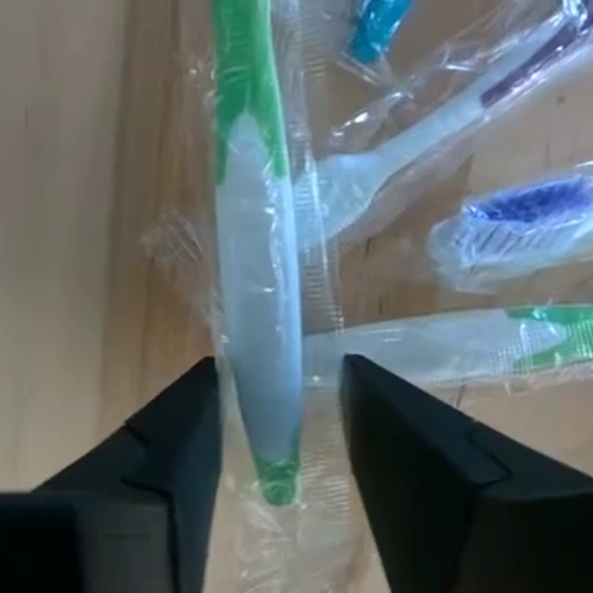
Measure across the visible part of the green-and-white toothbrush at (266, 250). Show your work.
Actual size ≈ 1.3 cm
Endpoints: (218, 254), (296, 249)
Apparent size = √((296 − 218)² + (254 − 249)²) = 78 px
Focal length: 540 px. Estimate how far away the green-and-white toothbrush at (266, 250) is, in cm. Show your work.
Distance = focal length × actual size ÷ apparent size = 540 × 1.3 ÷ 78 = 9.0 cm
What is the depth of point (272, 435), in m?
0.095
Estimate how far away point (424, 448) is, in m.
0.069
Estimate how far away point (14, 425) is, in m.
0.125
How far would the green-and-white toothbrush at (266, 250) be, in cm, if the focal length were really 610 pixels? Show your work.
Distance = focal length × actual size ÷ apparent size = 610 × 1.3 ÷ 78 = 10.2 cm
